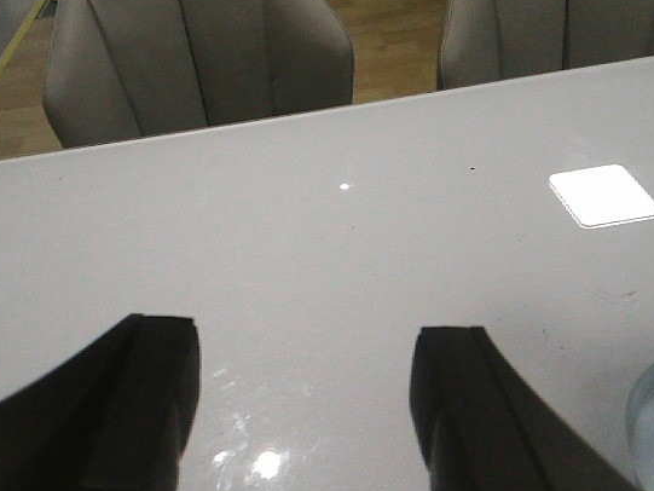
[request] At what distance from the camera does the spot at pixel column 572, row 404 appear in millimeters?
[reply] approx. 457 mm
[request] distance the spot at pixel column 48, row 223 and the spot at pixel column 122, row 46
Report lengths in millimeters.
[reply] approx. 423 mm
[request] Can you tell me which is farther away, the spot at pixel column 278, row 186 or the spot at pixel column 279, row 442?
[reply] the spot at pixel column 278, row 186
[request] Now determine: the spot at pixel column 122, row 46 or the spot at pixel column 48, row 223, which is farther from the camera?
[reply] the spot at pixel column 122, row 46
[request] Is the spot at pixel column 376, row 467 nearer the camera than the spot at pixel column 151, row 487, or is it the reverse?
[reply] the spot at pixel column 151, row 487
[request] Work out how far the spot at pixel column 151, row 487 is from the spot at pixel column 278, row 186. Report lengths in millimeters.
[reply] approx. 624 mm
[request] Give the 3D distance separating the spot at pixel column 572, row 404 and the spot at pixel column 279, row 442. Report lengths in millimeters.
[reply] approx. 221 mm
